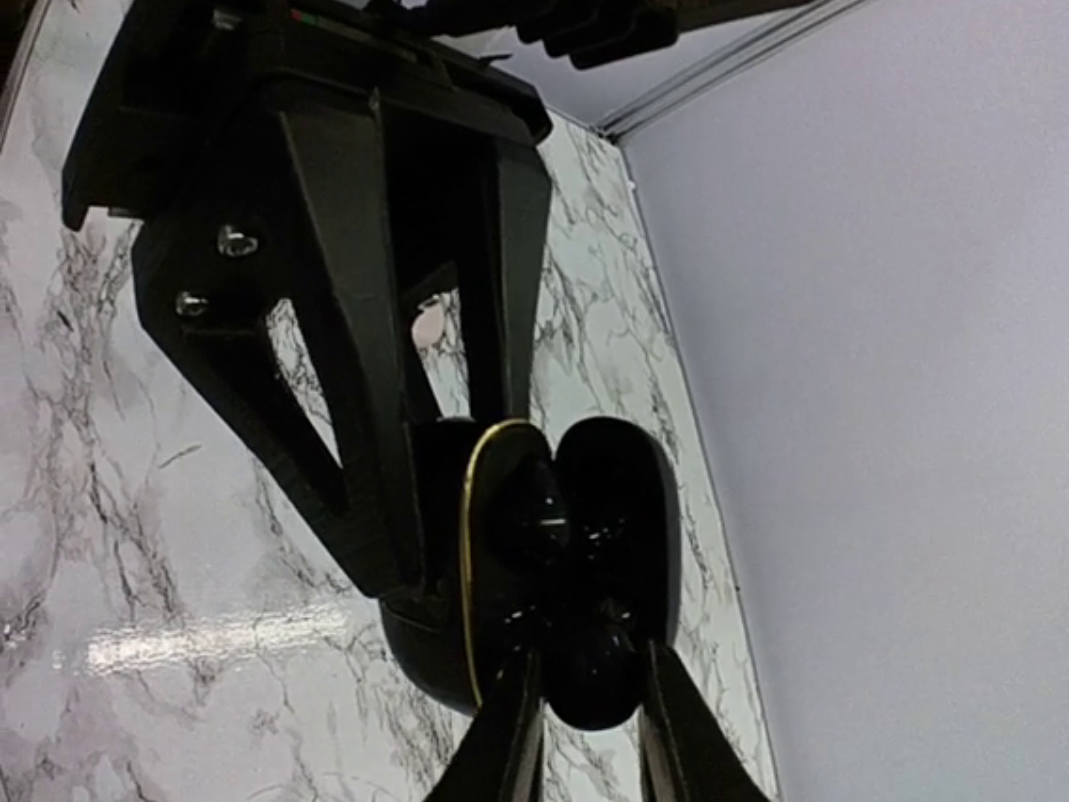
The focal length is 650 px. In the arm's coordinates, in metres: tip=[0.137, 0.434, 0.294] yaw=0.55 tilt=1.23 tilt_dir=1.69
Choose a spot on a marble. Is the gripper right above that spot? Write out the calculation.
Marble: pixel (191, 652)
Spot straight below the gripper: (593, 674)
Gap right in the image ≈ 0.018 m (measured in the arm's xy plane; from this camera angle, the point appears left of the landing spot)
Gap up in the image ≈ 0.008 m
Image right, in the arm's axes = (cos(yaw), sin(yaw)) = (cos(0.55), sin(0.55)) = (0.853, 0.523)
Image up, in the arm's axes = (-sin(yaw), cos(yaw)) = (-0.523, 0.853)
Move = gap right × image right + gap up × image up = 0.018 × (0.853, 0.523) + 0.008 × (-0.523, 0.853) = (0.011, 0.016) m
New position = tip + move = (0.137, 0.434) + (0.011, 0.016) = (0.148, 0.450) m
Length of the move = √(0.011² + 0.016²) = 0.019 m
Lined up (within 0.02 m)? 0.019 < 0.02, so yes
